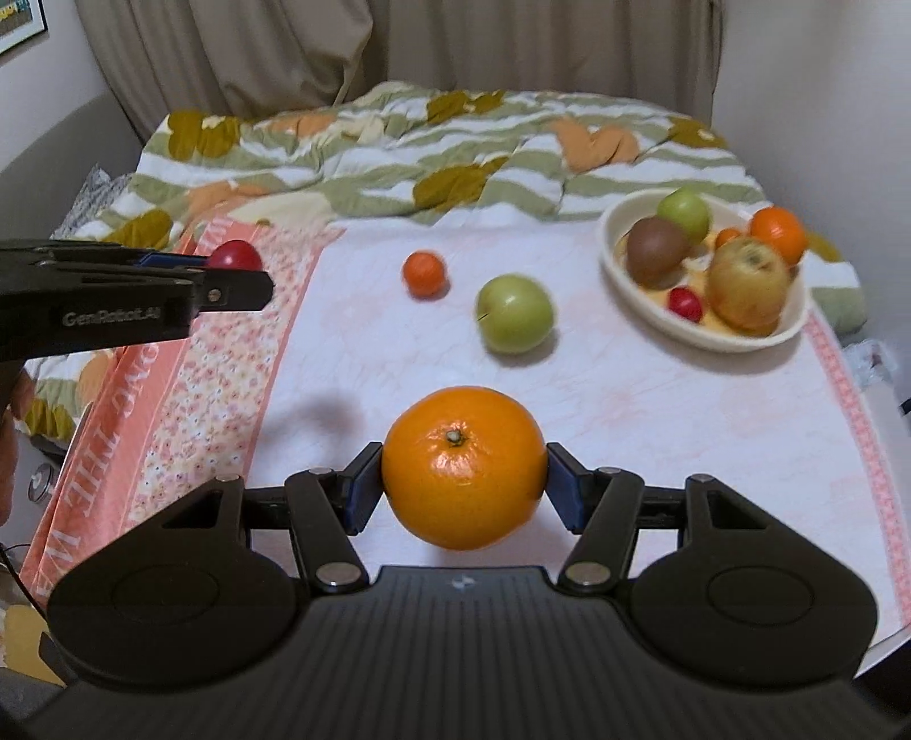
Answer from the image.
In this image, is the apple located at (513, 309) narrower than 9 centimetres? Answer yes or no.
Yes.

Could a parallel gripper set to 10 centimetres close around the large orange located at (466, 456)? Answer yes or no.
Yes.

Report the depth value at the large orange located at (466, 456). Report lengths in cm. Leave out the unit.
11.5

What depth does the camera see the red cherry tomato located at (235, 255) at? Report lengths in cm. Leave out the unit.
17.9

